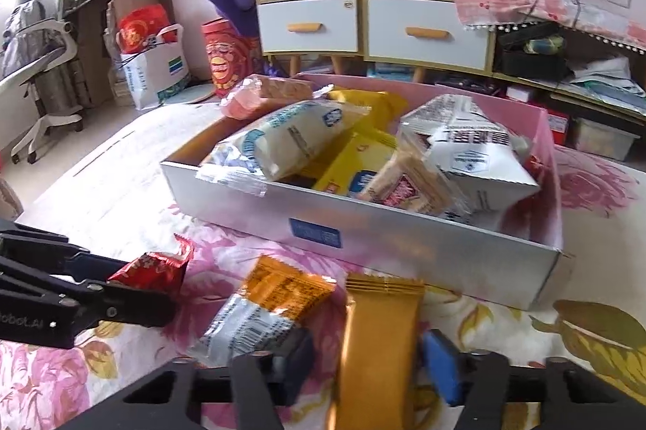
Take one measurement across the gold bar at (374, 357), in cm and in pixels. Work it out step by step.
Physical size ≈ 2.8 cm
Opposite edges: (340, 353), (414, 362)
Apparent size = √((414 - 340)² + (362 - 353)²) = 75 px
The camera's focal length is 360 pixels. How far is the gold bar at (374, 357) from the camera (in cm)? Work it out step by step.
Distance from the camera = focal length · physical size / apparent size = 360 · 2.8 / 75 = 13.4 cm
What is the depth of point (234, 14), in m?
1.019
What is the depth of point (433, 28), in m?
0.864
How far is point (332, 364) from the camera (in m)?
0.159
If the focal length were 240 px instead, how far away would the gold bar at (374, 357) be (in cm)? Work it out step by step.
Distance from the camera = focal length · physical size / apparent size = 240 · 2.8 / 75 = 9.0 cm
